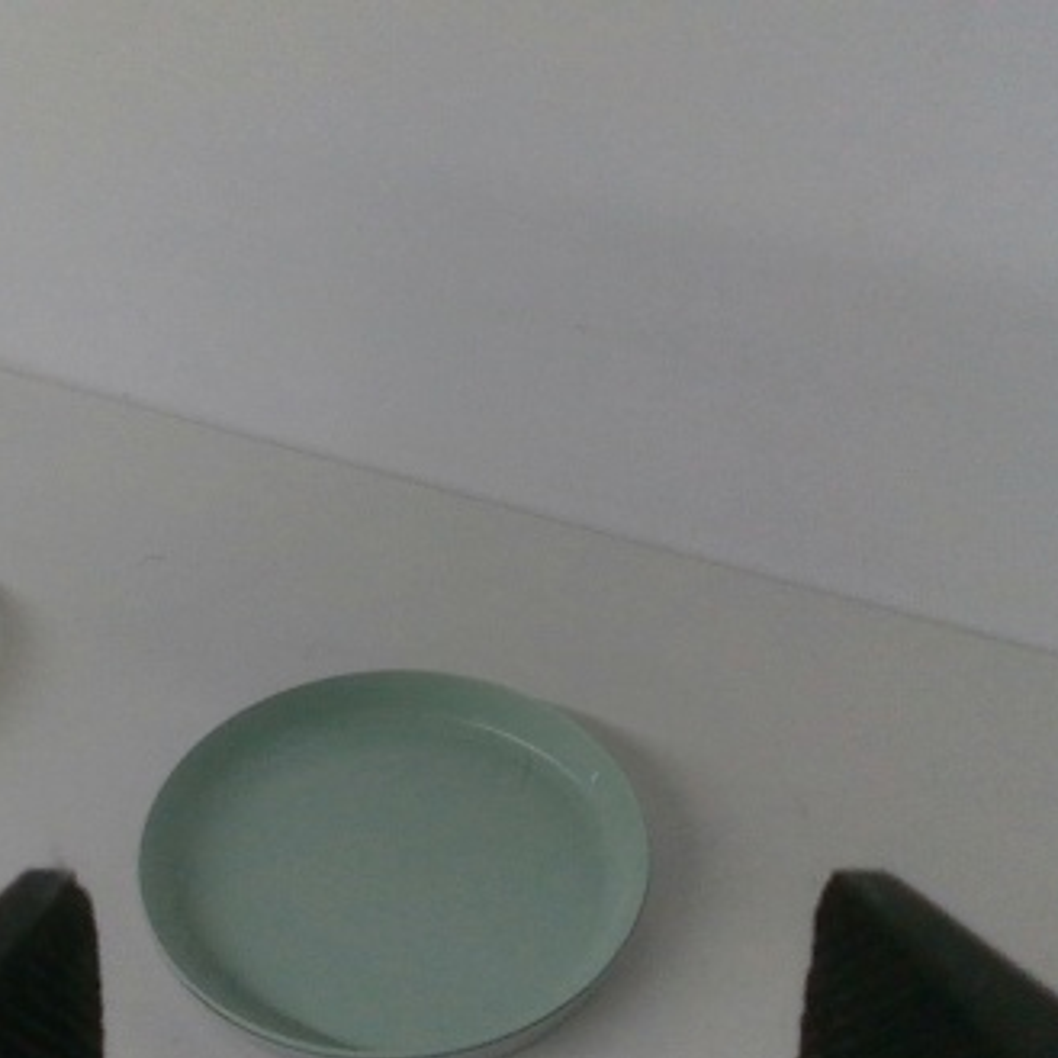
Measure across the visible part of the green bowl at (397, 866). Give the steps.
True size ≈ 18.2 cm
Edges: (139, 873), (647, 873)
Size in the image = 647 − 139 = 508 px
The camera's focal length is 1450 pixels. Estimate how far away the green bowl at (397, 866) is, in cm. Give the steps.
Distance = focal length × true size / size in the image = 1450 × 18.2 / 508 = 51.9 cm
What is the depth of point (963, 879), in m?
0.533
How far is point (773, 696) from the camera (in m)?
0.615
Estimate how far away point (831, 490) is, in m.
0.666
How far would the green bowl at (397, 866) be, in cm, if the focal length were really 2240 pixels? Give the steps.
Distance = focal length × true size / size in the image = 2240 × 18.2 / 508 = 80.3 cm
